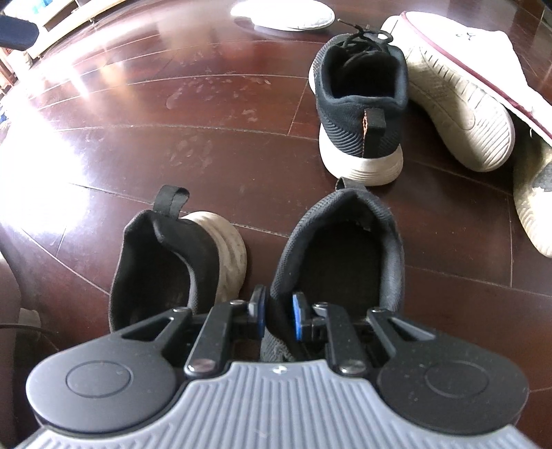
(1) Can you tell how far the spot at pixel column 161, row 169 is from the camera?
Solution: about 28.4 cm
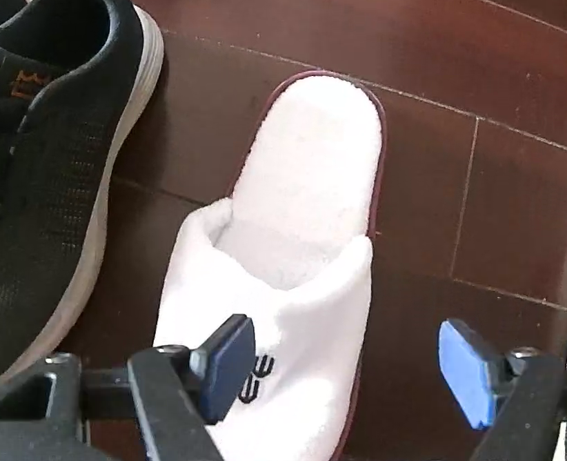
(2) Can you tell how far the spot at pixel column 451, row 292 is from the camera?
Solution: about 30.0 cm
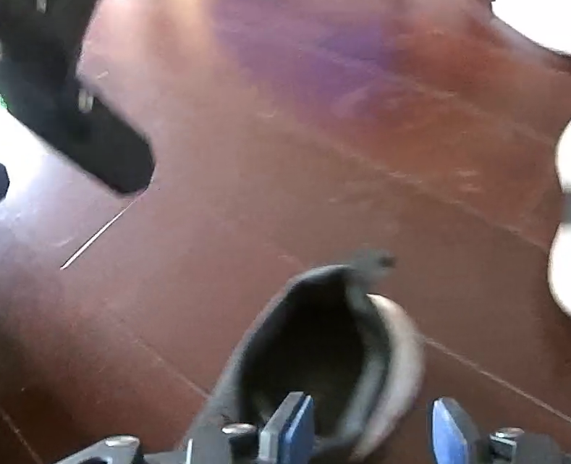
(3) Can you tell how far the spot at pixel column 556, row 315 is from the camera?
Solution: about 33.1 cm
